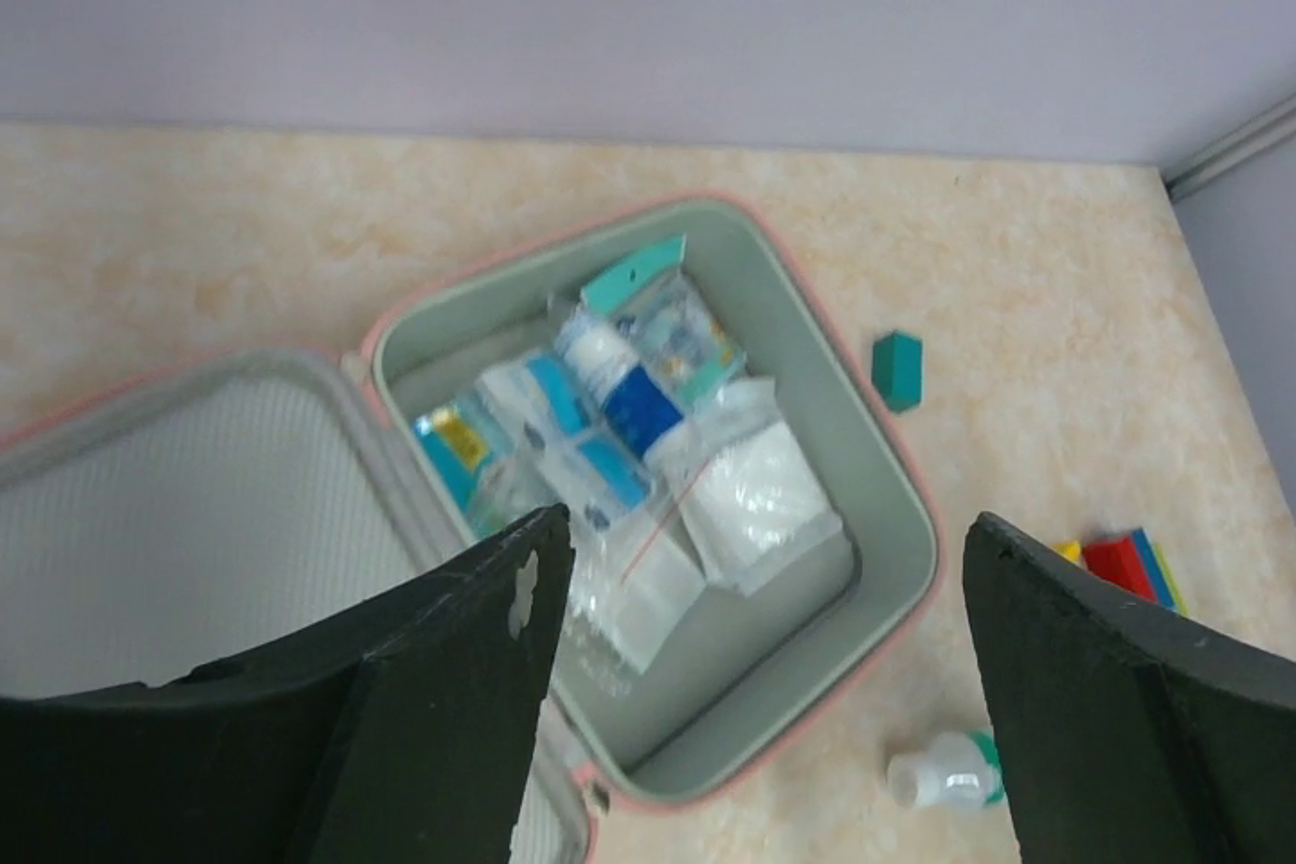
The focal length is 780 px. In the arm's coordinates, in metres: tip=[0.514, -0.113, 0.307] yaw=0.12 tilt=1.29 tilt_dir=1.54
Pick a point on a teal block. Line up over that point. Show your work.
Teal block: pixel (897, 346)
Spot straight below the gripper: (500, 663)
Error right in the picture ≈ 0.232 m
Error up in the picture ≈ 0.217 m
Picture right, in the arm's axes = (cos(yaw), sin(yaw)) = (cos(0.12), sin(0.12)) = (0.993, 0.120)
Picture up, in the arm's axes = (-sin(yaw), cos(yaw)) = (-0.120, 0.993)
Move = error right × picture right + error up × picture up = 0.232 × (0.993, 0.120) + 0.217 × (-0.120, 0.993) = (0.204, 0.243) m
Goal = tip + move = (0.514, -0.113) + (0.204, 0.243) = (0.718, 0.130) m
Length of the move = √(0.204² + 0.243²) = 0.317 m
Lined up before the move (within 0.02 m)? 0.317 ≥ 0.02, so no
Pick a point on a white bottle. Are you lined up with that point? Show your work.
White bottle: pixel (945, 774)
Spot straight below the gripper: (500, 663)
Error right in the picture ≈ 0.248 m
Error up in the picture ≈ -0.053 m
Picture right, in the arm's axes = (cos(yaw), sin(yaw)) = (cos(0.12), sin(0.12)) = (0.993, 0.120)
Picture up, in the arm's axes = (-sin(yaw), cos(yaw)) = (-0.120, 0.993)
Move = error right × picture right + error up × picture up = 0.248 × (0.993, 0.120) + (-0.053) × (-0.120, 0.993) = (0.253, -0.023) m
Goal = tip + move = (0.514, -0.113) + (0.253, -0.023) = (0.767, -0.136) m
Length of the move = √(0.253² + (-0.023)²) = 0.254 m
Lined up (within 0.02 m)? 0.254 ≥ 0.02, so no
